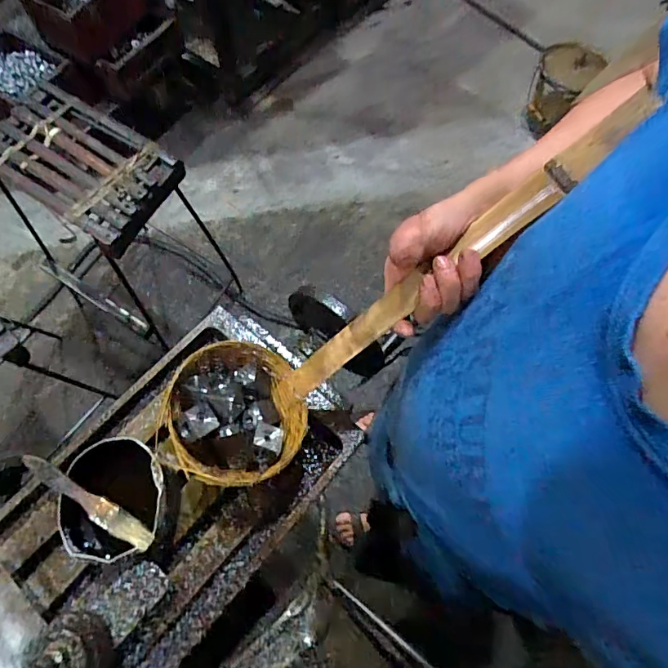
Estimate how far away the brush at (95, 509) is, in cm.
43.3
